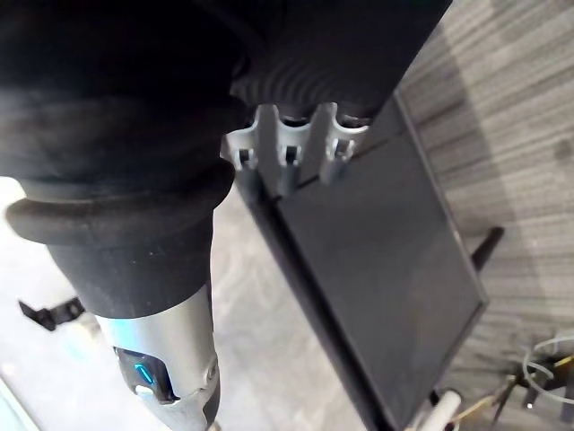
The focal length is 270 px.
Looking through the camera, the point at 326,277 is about three hundred seventy-four millimetres away.
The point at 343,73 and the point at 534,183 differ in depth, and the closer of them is the point at 343,73.
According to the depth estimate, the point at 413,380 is four hundred twenty-three millimetres from the camera.
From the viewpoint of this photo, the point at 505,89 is four hundred eighty-nine millimetres away.
